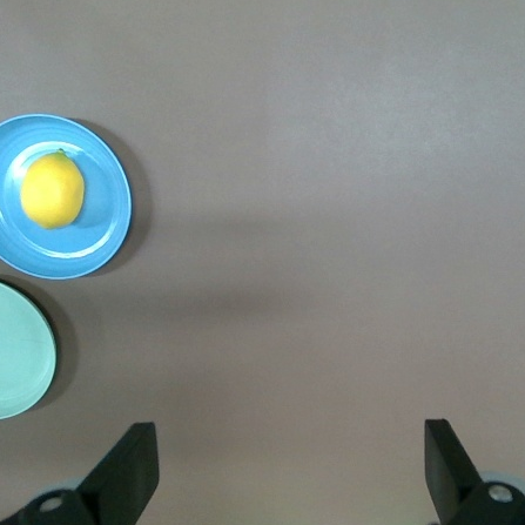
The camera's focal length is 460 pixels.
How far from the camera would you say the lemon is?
The camera is 50.6 cm from the lemon.
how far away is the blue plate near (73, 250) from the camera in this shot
It's about 57.4 cm away.
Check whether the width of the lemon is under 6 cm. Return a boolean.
false
